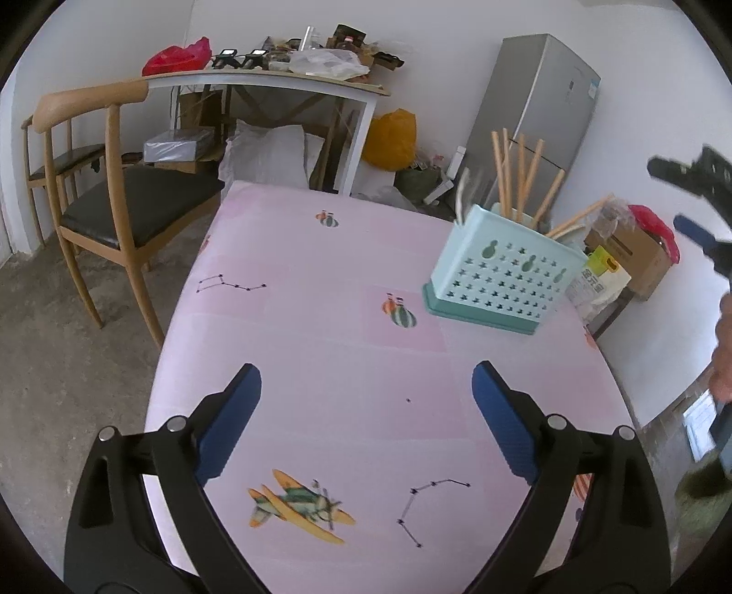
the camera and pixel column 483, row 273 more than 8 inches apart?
Yes.
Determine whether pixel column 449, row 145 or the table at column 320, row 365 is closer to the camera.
The table at column 320, row 365.
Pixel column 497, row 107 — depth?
Approx. 158 centimeters.
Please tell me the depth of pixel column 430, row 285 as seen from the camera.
Approx. 36 centimeters.
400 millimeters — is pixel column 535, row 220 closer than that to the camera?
Yes.
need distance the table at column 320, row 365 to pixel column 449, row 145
Approx. 228 centimeters.
